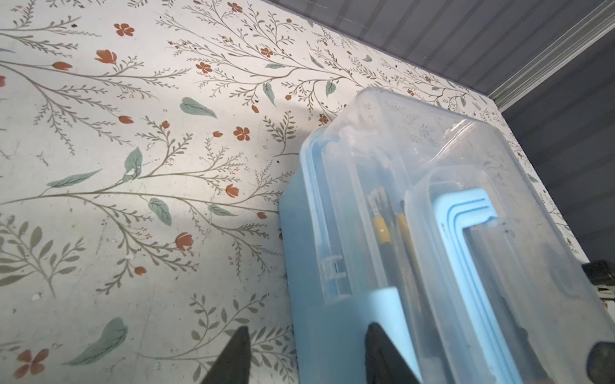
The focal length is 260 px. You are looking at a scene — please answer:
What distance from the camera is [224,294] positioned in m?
0.184

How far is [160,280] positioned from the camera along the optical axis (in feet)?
0.563

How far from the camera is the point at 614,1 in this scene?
1.619 ft

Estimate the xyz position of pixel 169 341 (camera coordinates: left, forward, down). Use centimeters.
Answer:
(8.3, 15.9, 8.4)

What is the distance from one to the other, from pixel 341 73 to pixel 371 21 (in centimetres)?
17.4

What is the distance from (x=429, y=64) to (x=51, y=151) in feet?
2.084

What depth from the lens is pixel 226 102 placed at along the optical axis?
0.263 meters

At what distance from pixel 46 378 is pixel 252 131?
8.12 inches

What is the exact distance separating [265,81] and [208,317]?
0.235 metres

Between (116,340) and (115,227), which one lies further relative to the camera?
(115,227)

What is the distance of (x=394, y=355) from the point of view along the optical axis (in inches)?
3.05

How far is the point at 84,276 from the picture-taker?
0.510 ft

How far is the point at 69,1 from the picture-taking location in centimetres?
23.5

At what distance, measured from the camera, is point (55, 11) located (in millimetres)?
225

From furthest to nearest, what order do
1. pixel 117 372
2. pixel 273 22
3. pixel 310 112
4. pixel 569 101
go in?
pixel 569 101 > pixel 273 22 > pixel 310 112 > pixel 117 372

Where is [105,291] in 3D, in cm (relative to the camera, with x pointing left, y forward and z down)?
(12.0, 15.7, 5.5)

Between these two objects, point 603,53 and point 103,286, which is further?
point 603,53

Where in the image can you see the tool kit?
[309, 320]
